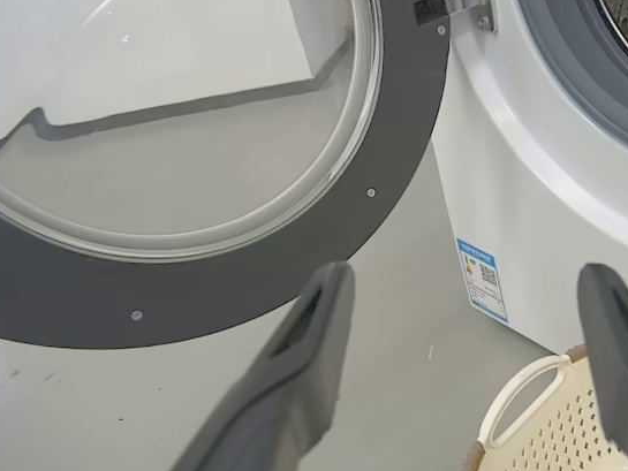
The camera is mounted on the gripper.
**Question:** Is the spot at pixel [474, 42] nearer to the point the photo was taken from than the spot at pixel [137, 415]?
**Answer:** yes

**Question:** Determine whether the spot at pixel [320, 465] is positioned at a distance of less than 30 inches from the camera.
**Answer:** yes

**Question:** Is the spot at pixel [93, 8] nearer the camera than the spot at pixel [526, 309], or is it the reverse? Answer in a sentence.
**Answer:** The spot at pixel [93, 8] is closer to the camera.

